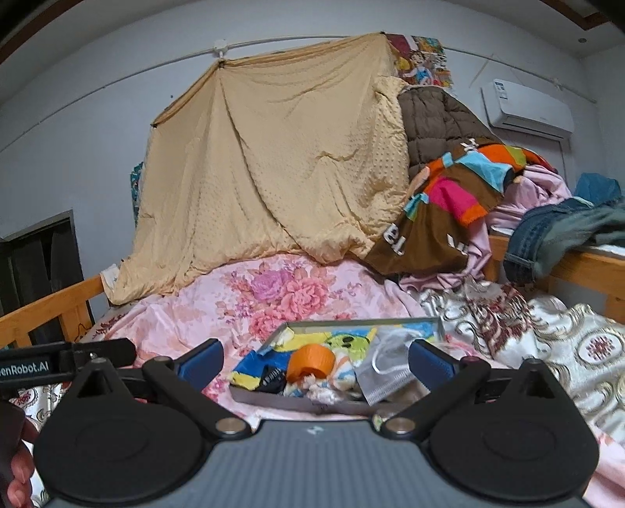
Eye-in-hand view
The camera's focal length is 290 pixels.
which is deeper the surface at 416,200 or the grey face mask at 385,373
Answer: surface at 416,200
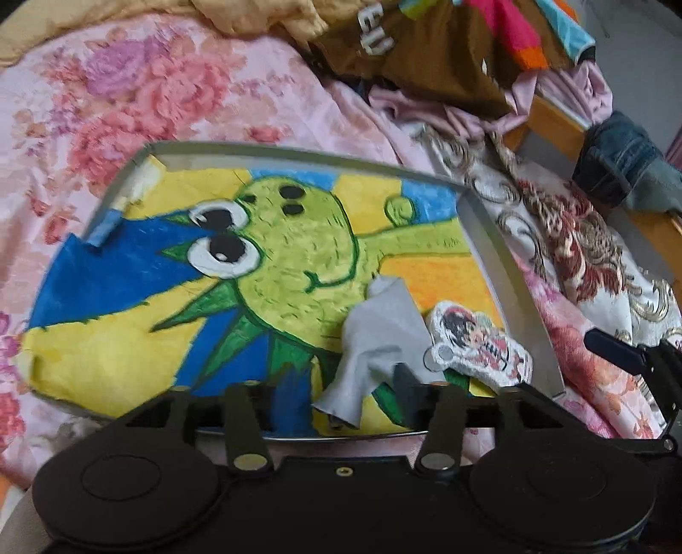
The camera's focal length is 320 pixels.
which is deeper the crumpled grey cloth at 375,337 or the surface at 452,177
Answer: surface at 452,177
